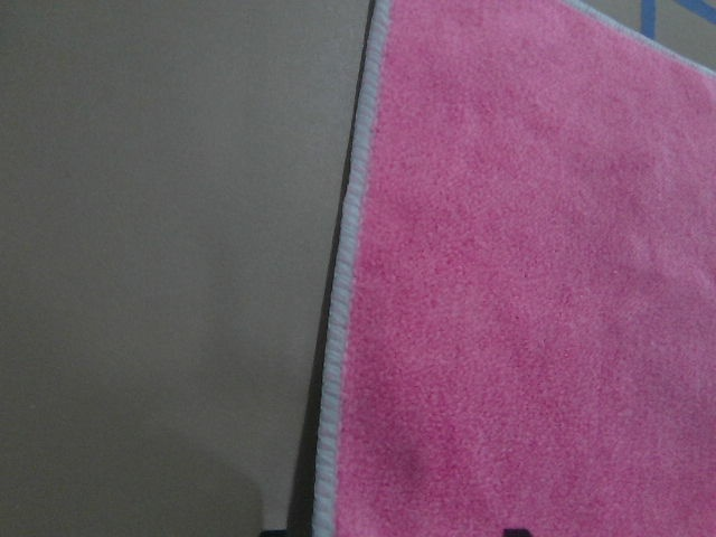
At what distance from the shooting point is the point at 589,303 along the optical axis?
213mm

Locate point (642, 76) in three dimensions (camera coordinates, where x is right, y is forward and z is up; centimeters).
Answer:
(13.5, 24.5, 9.2)

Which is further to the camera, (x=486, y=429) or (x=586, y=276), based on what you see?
(x=586, y=276)

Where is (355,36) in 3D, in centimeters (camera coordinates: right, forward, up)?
(-0.1, 18.9, 8.5)

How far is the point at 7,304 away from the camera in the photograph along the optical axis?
13.7 centimetres

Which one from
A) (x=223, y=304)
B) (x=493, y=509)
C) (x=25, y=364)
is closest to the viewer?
(x=25, y=364)

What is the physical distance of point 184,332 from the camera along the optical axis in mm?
154

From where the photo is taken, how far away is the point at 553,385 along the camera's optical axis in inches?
7.87

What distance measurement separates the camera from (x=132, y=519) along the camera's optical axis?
0.470ft

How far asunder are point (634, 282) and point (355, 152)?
5.36 inches

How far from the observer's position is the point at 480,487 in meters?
0.181

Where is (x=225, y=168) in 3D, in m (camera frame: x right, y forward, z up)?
(-0.042, 0.165, 0.032)

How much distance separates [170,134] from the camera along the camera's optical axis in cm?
15.9

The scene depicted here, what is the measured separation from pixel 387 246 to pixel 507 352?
6.1 centimetres

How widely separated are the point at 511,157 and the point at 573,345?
0.079m

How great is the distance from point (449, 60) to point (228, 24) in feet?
0.274

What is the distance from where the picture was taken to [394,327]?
0.178 m

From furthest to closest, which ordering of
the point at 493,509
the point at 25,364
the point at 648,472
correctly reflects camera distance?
the point at 648,472, the point at 493,509, the point at 25,364

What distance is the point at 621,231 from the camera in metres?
0.225

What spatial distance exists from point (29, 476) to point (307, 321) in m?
0.086

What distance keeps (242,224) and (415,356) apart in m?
0.073

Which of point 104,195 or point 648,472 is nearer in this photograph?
point 104,195

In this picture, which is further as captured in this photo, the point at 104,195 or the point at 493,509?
the point at 493,509
